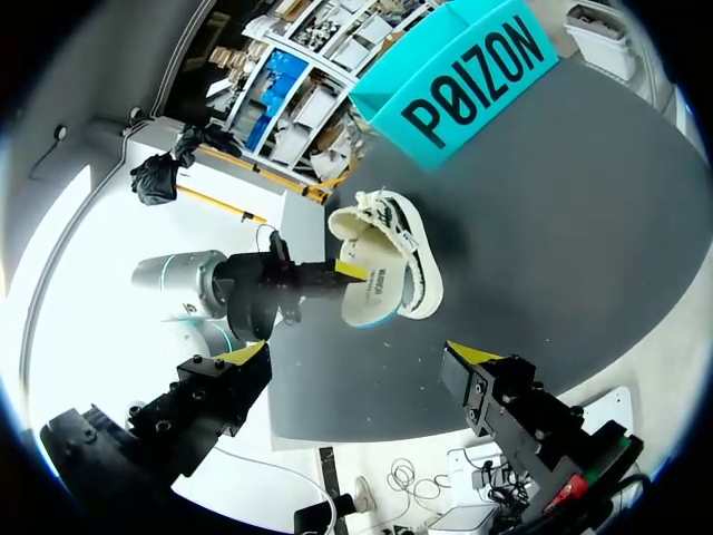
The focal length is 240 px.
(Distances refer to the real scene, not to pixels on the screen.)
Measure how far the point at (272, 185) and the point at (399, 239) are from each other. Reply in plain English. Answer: The straight-line distance between the point at (272, 185) and the point at (399, 239) is 227.5 cm.
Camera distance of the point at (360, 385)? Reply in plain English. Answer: The point at (360, 385) appears at a camera distance of 38.1 cm.
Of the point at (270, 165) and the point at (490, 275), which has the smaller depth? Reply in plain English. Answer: Measured from the camera, the closer of the point at (270, 165) and the point at (490, 275) is the point at (490, 275).
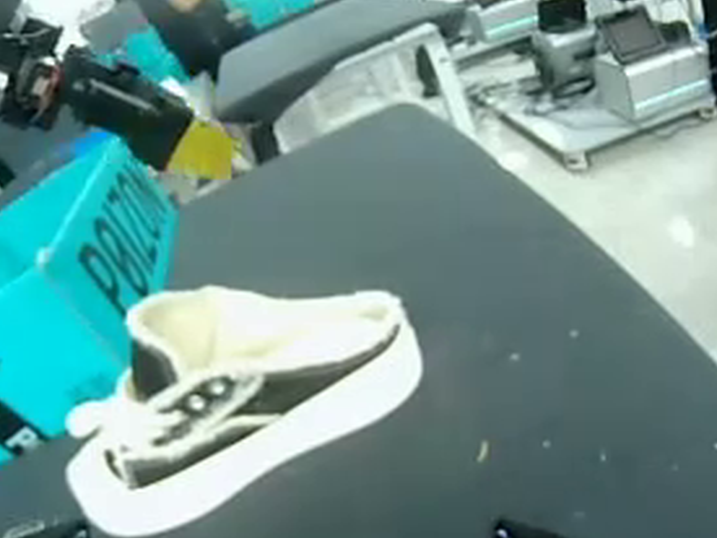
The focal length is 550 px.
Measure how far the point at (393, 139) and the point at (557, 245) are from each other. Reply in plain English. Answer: The straight-line distance between the point at (393, 139) and the point at (557, 245) is 34.3 cm.
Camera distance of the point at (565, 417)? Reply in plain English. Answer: The point at (565, 417) appears at a camera distance of 29.3 cm.
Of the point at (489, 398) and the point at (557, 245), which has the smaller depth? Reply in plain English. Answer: Measured from the camera, the closer of the point at (489, 398) and the point at (557, 245) is the point at (489, 398).
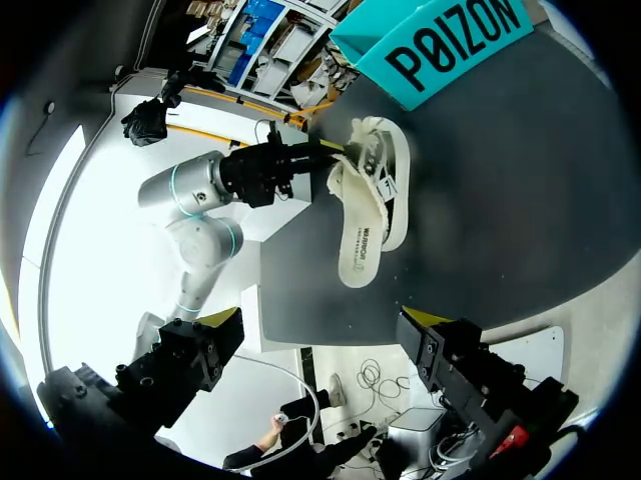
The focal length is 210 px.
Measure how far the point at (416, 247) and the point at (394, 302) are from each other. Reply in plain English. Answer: The straight-line distance between the point at (416, 247) and the point at (394, 302) is 9.9 cm.
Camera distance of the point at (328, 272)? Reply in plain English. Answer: The point at (328, 272) appears at a camera distance of 48.6 cm.
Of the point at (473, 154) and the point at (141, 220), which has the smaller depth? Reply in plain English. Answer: Measured from the camera, the closer of the point at (473, 154) and the point at (141, 220) is the point at (473, 154).
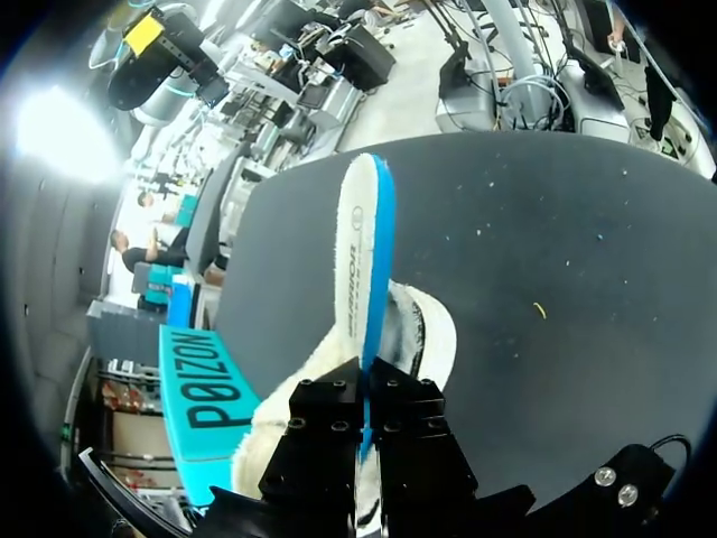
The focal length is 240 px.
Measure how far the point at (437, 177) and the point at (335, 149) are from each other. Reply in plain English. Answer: The straight-line distance between the point at (437, 177) and the point at (335, 149) is 162.7 cm.
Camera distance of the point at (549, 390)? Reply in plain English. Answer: The point at (549, 390) appears at a camera distance of 10.6 cm.
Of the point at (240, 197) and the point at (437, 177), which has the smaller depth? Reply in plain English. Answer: Measured from the camera, the closer of the point at (240, 197) and the point at (437, 177) is the point at (437, 177).
